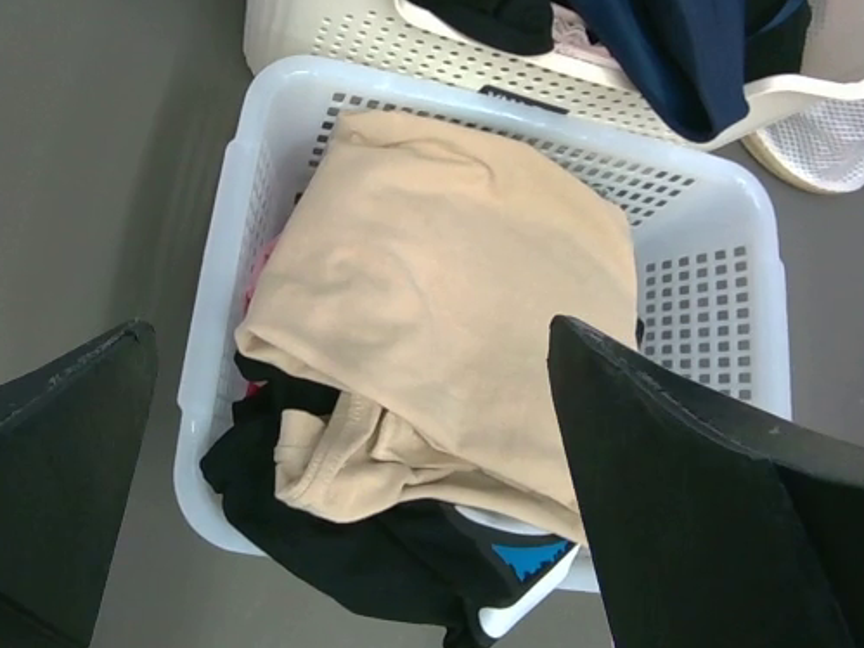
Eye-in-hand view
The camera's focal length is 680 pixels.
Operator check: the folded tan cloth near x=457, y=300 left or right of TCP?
right
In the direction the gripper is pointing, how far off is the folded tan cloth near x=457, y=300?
13.6cm
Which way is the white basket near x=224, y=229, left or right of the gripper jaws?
left
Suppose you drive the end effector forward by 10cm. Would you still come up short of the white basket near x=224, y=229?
yes
